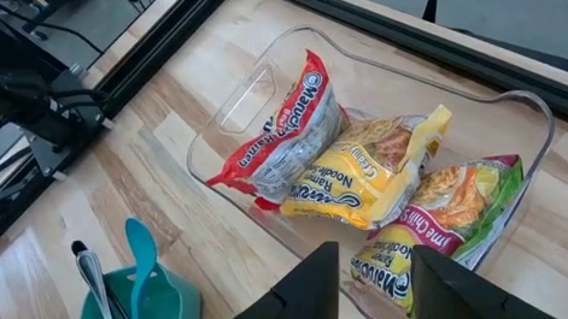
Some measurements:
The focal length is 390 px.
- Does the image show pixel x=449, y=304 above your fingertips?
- no
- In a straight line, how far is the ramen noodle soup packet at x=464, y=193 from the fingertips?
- around 6.0 inches
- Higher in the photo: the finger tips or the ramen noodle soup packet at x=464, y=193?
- the ramen noodle soup packet at x=464, y=193
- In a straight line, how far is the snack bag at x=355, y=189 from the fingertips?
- around 7.1 inches
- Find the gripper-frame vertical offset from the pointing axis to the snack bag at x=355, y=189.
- 1.7 inches down
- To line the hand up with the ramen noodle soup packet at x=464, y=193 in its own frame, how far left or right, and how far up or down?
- 2.6 inches right, then 1.2 inches down
